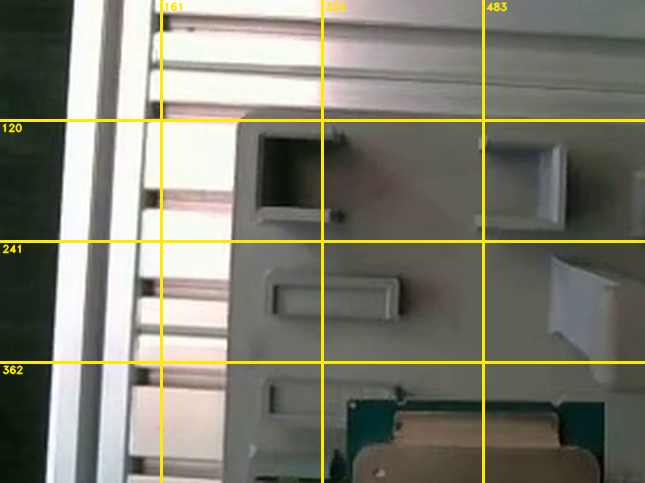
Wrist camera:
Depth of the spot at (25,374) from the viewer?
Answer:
approximately 130.9 centimetres
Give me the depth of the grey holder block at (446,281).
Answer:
approximately 39.2 centimetres
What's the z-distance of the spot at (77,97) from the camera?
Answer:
approximately 41.4 centimetres
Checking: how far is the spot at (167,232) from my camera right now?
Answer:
approximately 41.3 centimetres
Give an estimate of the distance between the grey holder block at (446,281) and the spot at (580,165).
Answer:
approximately 7.9 centimetres
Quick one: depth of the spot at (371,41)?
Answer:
approximately 39.9 centimetres
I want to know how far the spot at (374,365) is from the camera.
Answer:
approximately 39.7 centimetres
